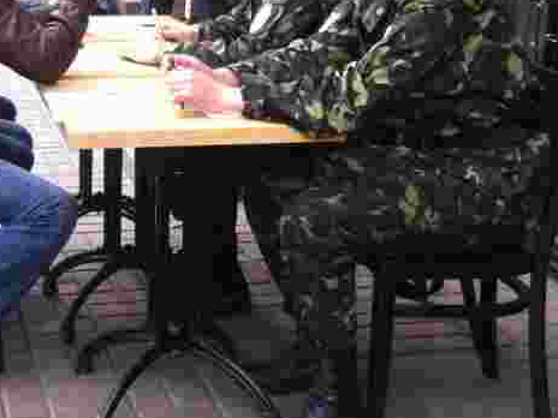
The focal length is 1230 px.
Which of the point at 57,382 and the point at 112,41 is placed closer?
the point at 57,382

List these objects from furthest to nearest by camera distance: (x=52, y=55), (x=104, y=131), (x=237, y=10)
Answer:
(x=237, y=10)
(x=52, y=55)
(x=104, y=131)

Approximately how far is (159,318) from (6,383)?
50 centimetres

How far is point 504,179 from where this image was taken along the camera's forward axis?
320 centimetres

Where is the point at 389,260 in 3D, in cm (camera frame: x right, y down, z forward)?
(28, 13, 317)

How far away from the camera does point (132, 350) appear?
12.5 feet

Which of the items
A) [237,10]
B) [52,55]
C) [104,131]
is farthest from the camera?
[237,10]

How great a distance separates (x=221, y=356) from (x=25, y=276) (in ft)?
1.94

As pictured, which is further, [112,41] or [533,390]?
[112,41]

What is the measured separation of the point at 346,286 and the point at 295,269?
14cm

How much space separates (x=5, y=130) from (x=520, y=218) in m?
1.82

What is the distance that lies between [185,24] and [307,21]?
82 centimetres

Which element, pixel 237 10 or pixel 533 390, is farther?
pixel 237 10

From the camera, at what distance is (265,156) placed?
3556mm

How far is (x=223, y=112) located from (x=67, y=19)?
26.7 inches

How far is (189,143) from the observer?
292cm

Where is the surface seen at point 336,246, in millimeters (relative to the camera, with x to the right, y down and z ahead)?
(142, 95, 3137)

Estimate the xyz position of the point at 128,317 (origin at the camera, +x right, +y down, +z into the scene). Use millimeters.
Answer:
(-503, 363, 4084)

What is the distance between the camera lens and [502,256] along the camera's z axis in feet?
10.8

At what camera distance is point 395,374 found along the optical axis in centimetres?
378

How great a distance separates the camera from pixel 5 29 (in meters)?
3.31

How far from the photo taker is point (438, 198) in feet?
10.3

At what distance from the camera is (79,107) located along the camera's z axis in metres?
3.12
